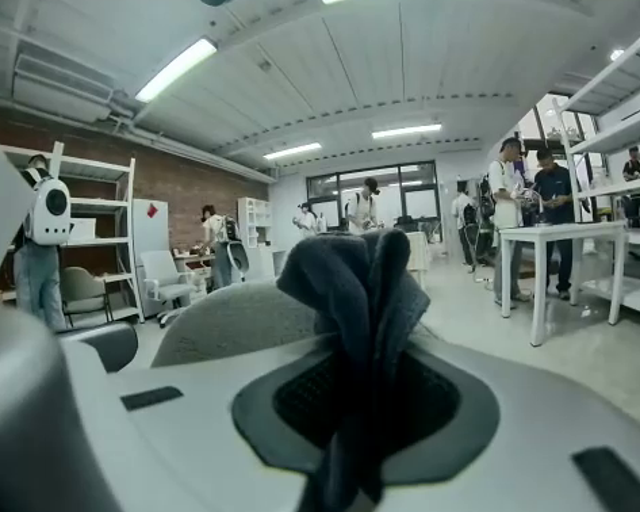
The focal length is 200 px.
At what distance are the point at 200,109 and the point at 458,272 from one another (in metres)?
5.235

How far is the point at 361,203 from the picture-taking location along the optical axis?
2.817m

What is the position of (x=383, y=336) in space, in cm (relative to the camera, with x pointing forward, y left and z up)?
(9.6, -3.0, -4.1)

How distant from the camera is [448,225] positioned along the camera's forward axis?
4193 millimetres

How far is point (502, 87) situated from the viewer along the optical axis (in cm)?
170.3

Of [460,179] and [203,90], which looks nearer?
[203,90]

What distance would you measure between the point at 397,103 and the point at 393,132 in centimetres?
50.3

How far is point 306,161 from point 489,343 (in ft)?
18.157

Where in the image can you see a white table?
[564, 229]

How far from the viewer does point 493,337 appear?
1173 millimetres

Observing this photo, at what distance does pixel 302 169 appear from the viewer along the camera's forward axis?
5394 millimetres

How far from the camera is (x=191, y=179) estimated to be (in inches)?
150.34

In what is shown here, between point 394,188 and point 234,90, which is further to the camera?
point 394,188

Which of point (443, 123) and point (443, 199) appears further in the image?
point (443, 199)

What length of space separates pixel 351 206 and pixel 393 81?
6.458ft

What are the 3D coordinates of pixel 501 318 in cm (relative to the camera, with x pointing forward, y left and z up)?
(137.0, -158.6, -63.2)

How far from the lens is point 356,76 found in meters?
2.157

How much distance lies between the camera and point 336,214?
536.8 cm
